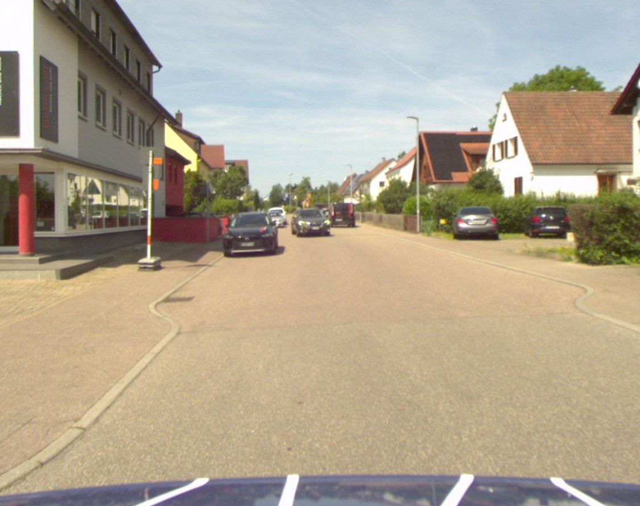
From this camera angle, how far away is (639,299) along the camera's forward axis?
28.5ft

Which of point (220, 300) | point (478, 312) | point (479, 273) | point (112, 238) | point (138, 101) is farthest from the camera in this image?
point (138, 101)

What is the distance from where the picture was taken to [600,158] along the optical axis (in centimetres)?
3215

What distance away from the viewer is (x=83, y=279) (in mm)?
12197

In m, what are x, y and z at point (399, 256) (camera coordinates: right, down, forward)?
(2.59, 0.07, 17.41)

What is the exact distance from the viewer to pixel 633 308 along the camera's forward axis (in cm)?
803

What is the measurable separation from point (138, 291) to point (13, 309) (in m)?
2.44

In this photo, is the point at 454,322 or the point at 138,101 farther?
the point at 138,101

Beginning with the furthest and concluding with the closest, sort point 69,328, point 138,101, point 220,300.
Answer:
point 138,101
point 220,300
point 69,328

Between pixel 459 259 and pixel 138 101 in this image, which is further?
pixel 138 101

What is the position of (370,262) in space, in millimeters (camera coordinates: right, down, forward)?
(1457, 257, 15605)

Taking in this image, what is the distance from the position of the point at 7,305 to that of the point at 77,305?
129cm

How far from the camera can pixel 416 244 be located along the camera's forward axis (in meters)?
22.0

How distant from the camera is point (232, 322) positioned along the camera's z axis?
797 centimetres

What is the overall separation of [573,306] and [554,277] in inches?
130

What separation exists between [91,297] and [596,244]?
10.8 metres

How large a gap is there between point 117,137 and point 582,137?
28.5m

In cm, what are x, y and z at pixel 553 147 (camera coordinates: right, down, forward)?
(1451, -669, 3271)

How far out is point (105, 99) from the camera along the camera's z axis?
57.4 feet

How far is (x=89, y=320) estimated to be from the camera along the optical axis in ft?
26.9

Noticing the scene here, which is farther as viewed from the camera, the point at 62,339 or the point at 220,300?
the point at 220,300

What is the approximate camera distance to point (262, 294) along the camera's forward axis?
10438 mm

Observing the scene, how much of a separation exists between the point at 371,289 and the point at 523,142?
87.4ft
